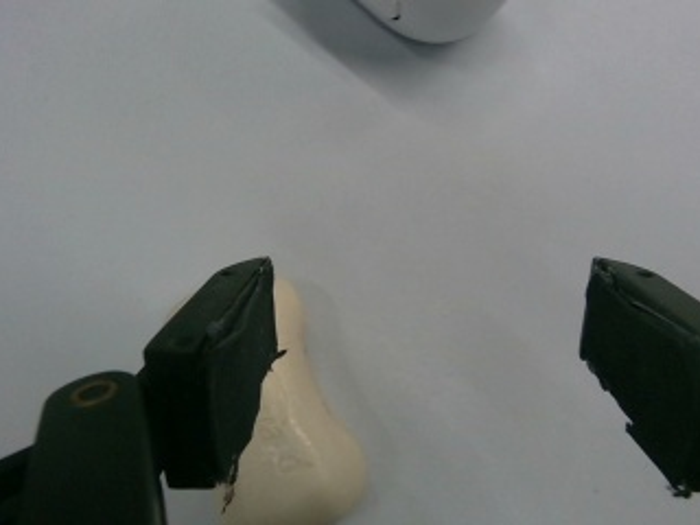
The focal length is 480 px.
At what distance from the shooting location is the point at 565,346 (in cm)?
20.0

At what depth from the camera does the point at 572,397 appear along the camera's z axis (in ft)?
0.64

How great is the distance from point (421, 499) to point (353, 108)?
0.586ft

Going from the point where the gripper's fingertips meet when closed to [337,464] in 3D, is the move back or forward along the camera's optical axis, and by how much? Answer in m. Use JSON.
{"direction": "forward", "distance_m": 0.044}

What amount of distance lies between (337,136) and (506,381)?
137 mm

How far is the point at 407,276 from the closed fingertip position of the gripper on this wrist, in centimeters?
9.8

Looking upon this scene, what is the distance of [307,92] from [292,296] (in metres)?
0.11

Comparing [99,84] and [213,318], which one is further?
[99,84]

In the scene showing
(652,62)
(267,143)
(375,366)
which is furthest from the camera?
(652,62)

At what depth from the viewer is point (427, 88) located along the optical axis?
0.24 meters

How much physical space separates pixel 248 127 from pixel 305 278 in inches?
3.15

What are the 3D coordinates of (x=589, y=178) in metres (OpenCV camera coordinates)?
(0.120, -0.042, 0.228)

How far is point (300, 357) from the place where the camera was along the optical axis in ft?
0.56

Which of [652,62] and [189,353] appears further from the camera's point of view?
[652,62]

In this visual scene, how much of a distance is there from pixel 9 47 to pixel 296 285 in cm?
18.4

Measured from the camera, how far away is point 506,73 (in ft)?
0.81

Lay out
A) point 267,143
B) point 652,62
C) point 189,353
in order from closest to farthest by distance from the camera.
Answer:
point 189,353, point 267,143, point 652,62

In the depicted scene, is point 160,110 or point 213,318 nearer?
point 213,318

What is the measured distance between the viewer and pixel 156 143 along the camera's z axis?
0.23 metres

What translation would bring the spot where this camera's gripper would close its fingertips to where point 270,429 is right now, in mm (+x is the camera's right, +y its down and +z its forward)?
(-43, 47, 44)

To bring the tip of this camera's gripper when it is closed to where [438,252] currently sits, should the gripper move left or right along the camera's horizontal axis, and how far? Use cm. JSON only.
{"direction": "right", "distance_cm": 2.2}

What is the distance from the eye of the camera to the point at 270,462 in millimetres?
151

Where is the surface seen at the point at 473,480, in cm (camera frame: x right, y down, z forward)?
(4.9, 8.5, 18.3)

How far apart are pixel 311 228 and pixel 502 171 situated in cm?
9.7

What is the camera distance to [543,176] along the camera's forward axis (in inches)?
8.97

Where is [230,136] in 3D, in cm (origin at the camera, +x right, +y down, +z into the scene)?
(-5.6, -5.9, 22.9)

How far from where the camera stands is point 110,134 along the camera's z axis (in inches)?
8.96
